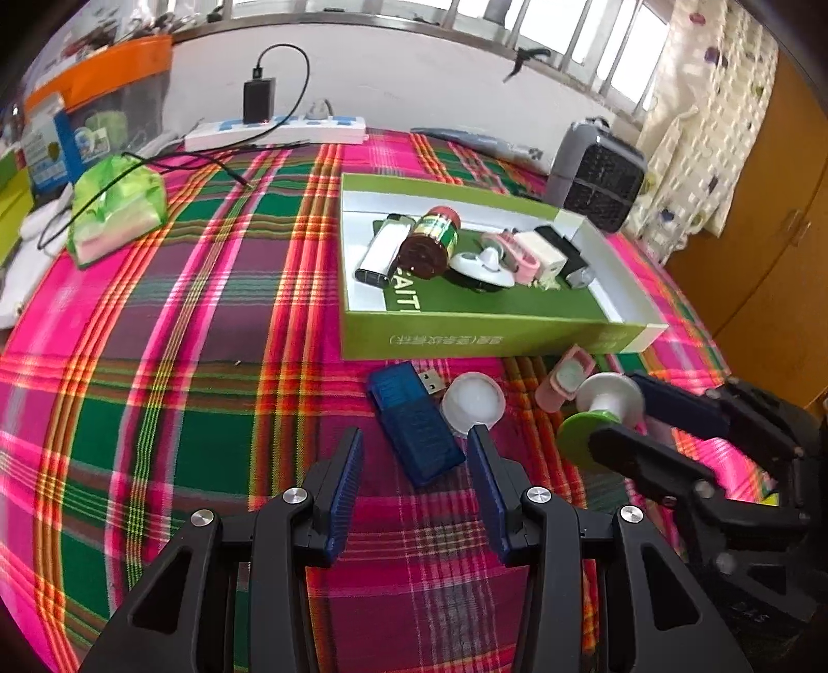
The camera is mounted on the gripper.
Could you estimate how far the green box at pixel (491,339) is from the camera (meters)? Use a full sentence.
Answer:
From where the picture was taken, the green box at pixel (491,339) is about 0.160m away.
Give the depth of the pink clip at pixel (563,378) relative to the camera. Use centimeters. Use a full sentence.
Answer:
The pink clip at pixel (563,378) sits 15.1cm from the camera.
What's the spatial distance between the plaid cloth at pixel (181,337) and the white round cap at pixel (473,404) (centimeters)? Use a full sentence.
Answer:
The Euclidean distance from the plaid cloth at pixel (181,337) to the white round cap at pixel (473,404) measures 15.5cm.
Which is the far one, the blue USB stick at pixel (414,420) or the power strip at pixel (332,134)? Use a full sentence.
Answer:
Of the blue USB stick at pixel (414,420) and the power strip at pixel (332,134), the one with the larger depth is the power strip.
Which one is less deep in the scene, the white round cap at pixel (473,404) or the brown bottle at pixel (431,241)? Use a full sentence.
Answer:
Of the white round cap at pixel (473,404) and the brown bottle at pixel (431,241), the one in front from the camera's view is the white round cap.
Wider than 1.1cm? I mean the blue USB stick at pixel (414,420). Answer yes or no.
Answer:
Yes
